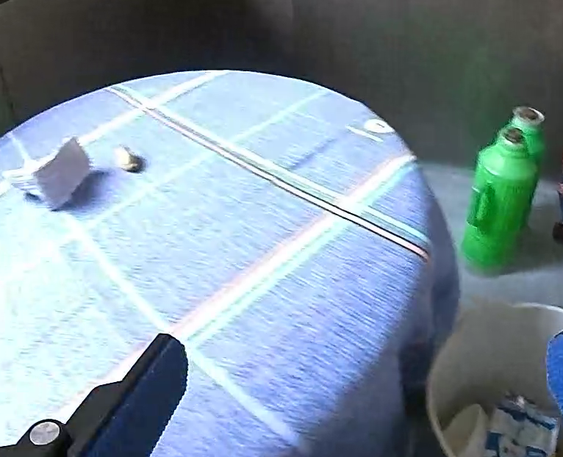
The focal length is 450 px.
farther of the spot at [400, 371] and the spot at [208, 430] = spot at [400, 371]
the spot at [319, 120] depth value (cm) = 46.3
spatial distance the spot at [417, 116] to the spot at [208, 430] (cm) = 115.0
